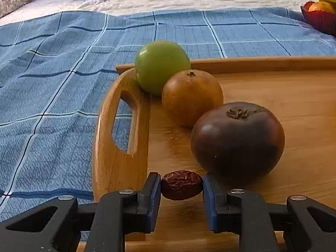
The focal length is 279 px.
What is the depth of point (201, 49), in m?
0.433
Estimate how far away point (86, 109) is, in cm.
28.0
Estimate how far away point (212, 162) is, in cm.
17.1
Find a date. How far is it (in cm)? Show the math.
Location: (181, 185)
Opposite edges: (181, 170), (181, 200)
Size in the image = 200 - 170 = 30 px
True size ~ 1.7 cm
Distance = focal length * true size / size in the image = 279 * 1.7 / 30 = 15.8 cm
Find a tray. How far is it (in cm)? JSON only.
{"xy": [315, 115], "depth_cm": 25.5}
